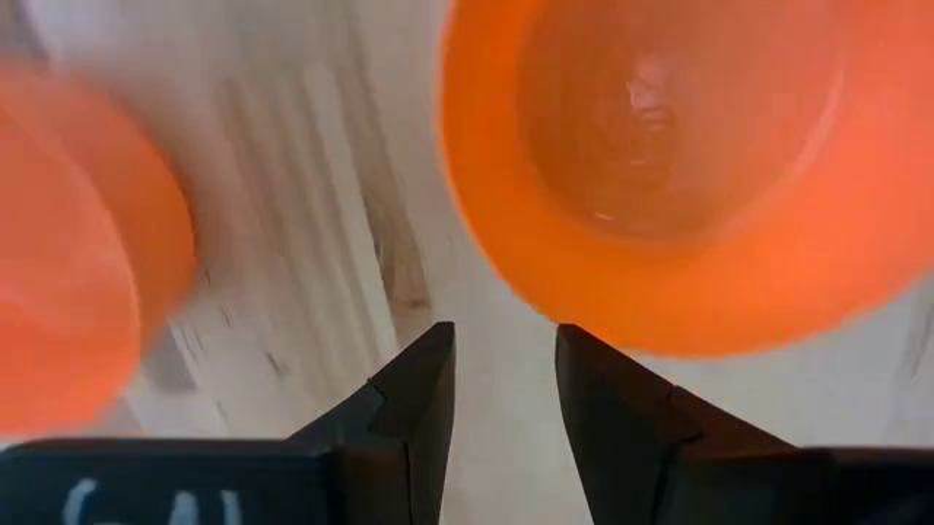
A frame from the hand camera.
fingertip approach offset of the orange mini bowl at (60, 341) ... 2.3 inches.
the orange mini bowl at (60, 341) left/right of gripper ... Left.
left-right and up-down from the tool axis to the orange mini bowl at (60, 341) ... Left: 6.4 inches, down: 1.2 inches.
